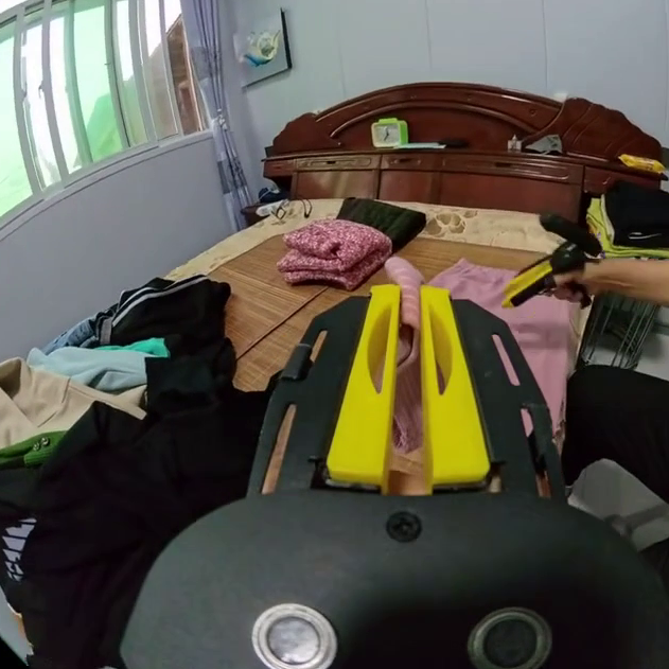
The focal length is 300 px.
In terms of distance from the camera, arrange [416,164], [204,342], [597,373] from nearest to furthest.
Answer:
[597,373] < [204,342] < [416,164]

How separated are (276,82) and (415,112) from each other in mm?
1701

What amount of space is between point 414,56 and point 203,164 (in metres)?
2.433

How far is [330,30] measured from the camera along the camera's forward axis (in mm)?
1718

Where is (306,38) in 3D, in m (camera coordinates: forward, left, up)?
(1.886, 0.435, 2.634)

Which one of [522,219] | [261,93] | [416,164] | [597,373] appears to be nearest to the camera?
[597,373]

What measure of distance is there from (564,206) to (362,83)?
74.74 inches

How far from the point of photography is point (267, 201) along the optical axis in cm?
288.3

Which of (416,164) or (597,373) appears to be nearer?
(597,373)

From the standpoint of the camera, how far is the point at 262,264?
1.788 meters

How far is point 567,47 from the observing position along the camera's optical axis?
846mm

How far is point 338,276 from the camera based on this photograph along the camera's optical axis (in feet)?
4.378

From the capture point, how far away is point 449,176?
5.448 feet

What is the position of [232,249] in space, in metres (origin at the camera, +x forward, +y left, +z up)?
(2.099, 0.764, 0.593)

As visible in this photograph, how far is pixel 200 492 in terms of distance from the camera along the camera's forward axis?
0.549 m

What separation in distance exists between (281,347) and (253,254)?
1.021 m

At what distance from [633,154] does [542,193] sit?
2.324 ft

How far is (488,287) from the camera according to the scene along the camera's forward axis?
1101 mm

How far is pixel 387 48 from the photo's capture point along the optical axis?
1.582 m

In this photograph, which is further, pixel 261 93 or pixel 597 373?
pixel 261 93

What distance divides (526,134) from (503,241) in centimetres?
83.4

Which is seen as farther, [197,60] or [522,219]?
[197,60]

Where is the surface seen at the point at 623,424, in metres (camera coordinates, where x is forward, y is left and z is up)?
(0.519, -0.731, -0.275)
